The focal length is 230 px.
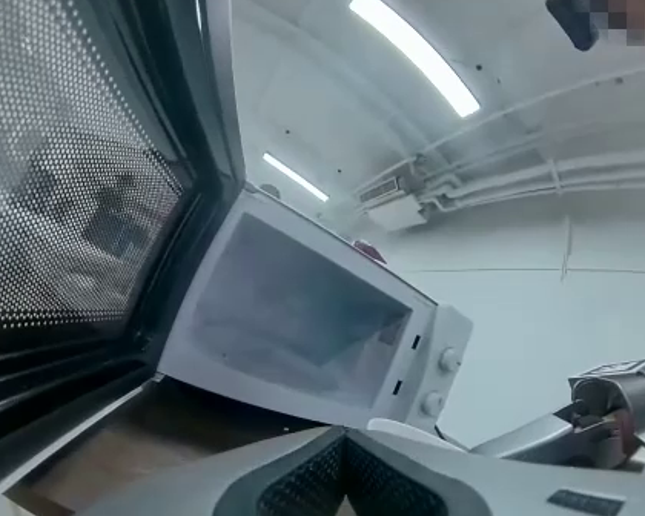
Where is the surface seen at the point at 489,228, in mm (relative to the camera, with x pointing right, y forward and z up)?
(1859, 2301, 421)

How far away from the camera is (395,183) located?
2.97m

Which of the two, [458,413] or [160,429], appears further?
[458,413]

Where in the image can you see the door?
(28, 194)

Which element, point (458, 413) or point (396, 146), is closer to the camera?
point (458, 413)

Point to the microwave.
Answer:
(320, 324)

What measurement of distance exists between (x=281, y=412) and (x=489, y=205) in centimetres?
315.4

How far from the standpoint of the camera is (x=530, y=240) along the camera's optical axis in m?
1.80

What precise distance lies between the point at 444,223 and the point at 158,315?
131.30 inches

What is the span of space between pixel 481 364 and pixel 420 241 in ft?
6.42

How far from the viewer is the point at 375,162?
11.128ft

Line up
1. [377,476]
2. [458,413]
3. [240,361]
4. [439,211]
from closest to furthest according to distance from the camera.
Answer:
[377,476] < [240,361] < [458,413] < [439,211]

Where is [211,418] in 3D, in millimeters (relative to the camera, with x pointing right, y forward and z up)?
(-124, 199, -162)

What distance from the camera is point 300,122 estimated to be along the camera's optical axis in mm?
3398

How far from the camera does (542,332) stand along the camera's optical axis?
4.206 ft

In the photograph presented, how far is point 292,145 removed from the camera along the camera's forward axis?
3882mm

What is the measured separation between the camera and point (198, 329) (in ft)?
0.81

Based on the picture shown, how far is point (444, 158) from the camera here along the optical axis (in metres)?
2.72

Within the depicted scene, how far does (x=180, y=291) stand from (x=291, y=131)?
4001 millimetres
